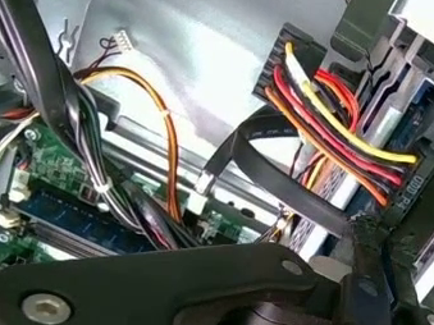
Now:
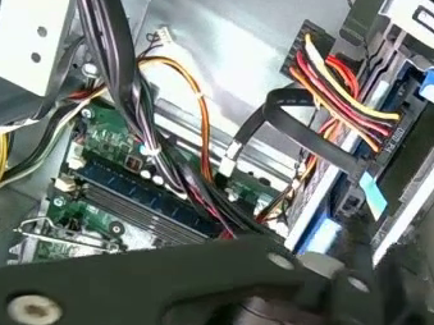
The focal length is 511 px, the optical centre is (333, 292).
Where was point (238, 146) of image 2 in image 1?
[210, 178]
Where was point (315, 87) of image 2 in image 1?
[299, 117]
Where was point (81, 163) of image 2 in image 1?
[24, 194]
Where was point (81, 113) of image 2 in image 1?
[23, 134]
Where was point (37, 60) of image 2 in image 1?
out of view
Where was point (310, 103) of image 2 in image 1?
[295, 133]
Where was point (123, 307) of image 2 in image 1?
on the gripper
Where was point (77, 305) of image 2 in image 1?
on the gripper
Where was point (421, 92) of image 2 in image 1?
out of view
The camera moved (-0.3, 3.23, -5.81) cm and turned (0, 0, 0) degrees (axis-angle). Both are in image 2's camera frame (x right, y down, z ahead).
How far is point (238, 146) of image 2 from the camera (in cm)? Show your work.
Match in image 1: (210, 178)
Lens distortion: small
With the camera's turn undone = (210, 178) rotated by (0, 0, 0) degrees = (210, 178)
Disparity in y = 178 - 146 = 32 px
Pixels from centre = 178 - 292 = -114 px
Depth = (focal length * move down - pixels from centre * move ahead) / disparity = (511 * 3.23 - (-114) * (-5.81)) / 32 = (1650.53 - 662.34) / 32 = 988.19 / 32 = 30.9 cm
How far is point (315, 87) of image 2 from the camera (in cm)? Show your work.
Match in image 1: (299, 117)
Lens distortion: small
With the camera's turn undone = (299, 117) rotated by (0, 0, 0) degrees = (299, 117)
Disparity in y = 117 - 87 = 30 px
Pixels from centre = 117 - 292 = -175 px
Depth = (focal length * move down - pixels from centre * move ahead) / disparity = (511 * 3.23 - (-175) * (-5.81)) / 30 = (1650.53 - 1016.75) / 30 = 633.78 / 30 = 21.1 cm
